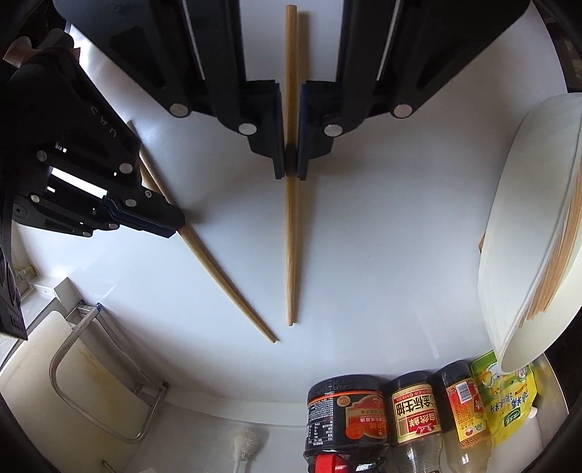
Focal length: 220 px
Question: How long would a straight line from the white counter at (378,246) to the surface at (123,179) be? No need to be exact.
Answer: 16cm

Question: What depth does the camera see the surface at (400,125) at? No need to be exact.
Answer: 11cm

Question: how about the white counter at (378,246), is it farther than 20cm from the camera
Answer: no

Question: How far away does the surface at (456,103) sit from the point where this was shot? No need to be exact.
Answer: 10cm

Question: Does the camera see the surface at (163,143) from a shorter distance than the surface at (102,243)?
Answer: yes

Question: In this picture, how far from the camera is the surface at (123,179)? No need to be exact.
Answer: 9cm

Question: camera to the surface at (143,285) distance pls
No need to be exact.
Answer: 19cm

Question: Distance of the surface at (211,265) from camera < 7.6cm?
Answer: no

